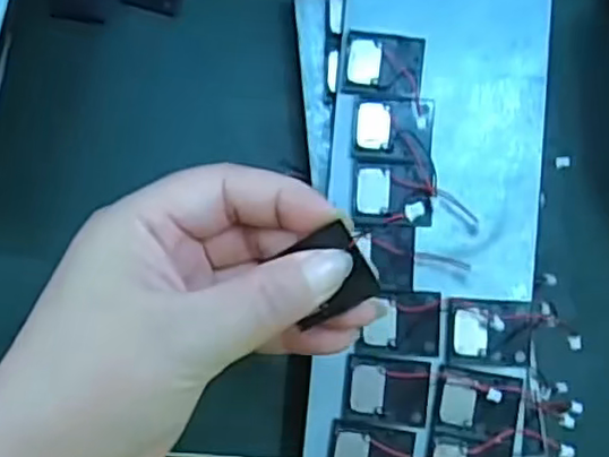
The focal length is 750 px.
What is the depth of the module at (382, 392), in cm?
27.8
